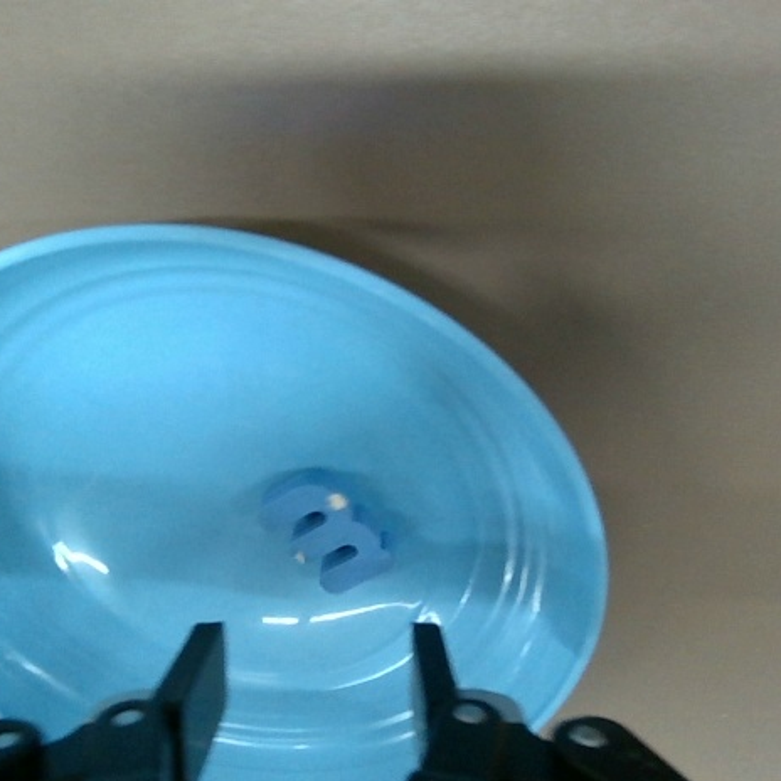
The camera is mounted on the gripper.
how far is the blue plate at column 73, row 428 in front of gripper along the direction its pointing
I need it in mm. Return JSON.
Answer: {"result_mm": 13}
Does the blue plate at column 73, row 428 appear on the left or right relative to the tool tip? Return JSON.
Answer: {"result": "left"}
